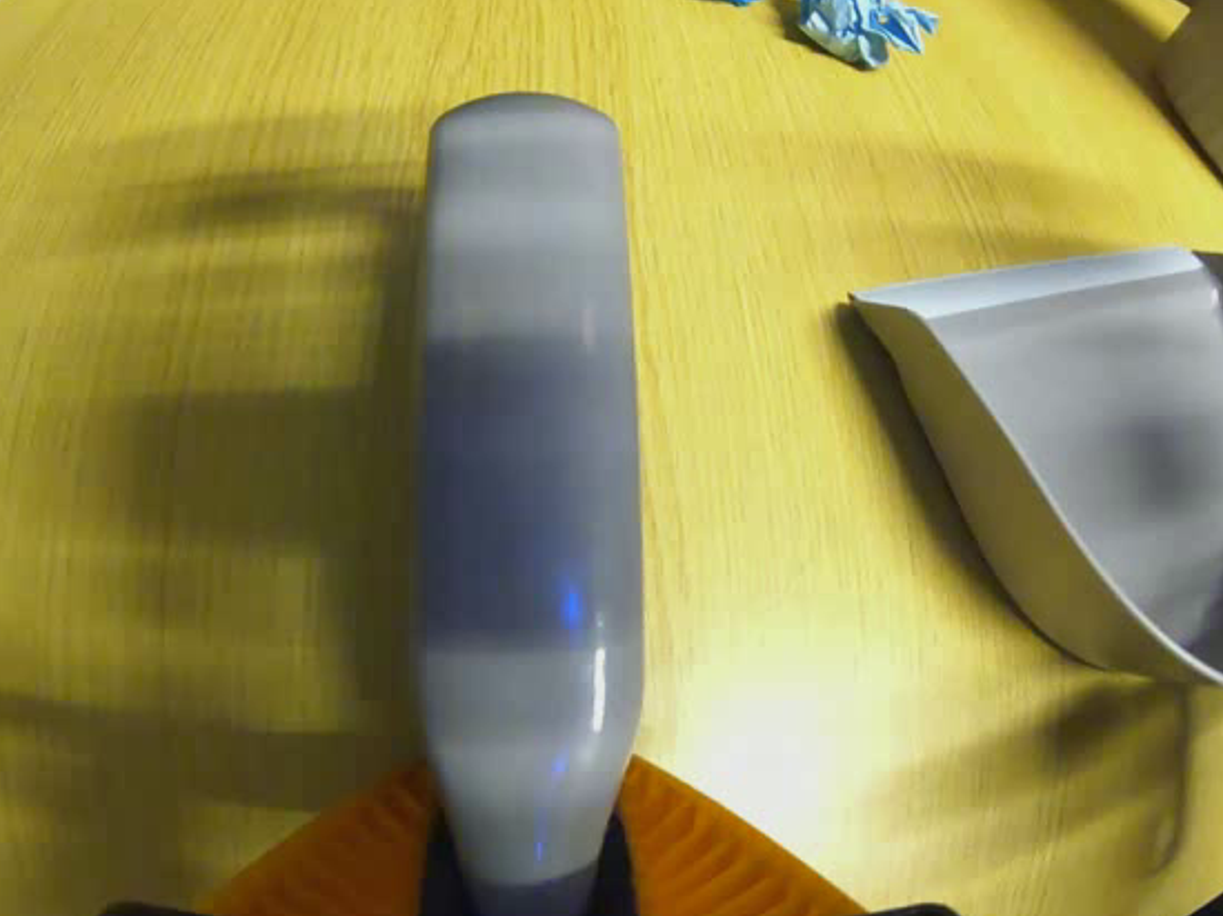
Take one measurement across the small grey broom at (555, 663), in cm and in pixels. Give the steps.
Real size ≈ 3.5 cm
Opposite edges: (414, 663), (641, 663)
Size in the image = 641 − 414 = 227 px
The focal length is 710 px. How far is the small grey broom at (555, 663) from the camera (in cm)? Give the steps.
Depth = focal length × real size / size in the image = 710 × 3.5 / 227 = 10.9 cm
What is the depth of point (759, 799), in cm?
14.2
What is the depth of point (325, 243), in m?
0.18
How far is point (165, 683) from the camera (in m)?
0.14
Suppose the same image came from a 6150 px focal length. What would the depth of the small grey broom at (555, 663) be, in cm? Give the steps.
Depth = focal length × real size / size in the image = 6150 × 3.5 / 227 = 94.8 cm
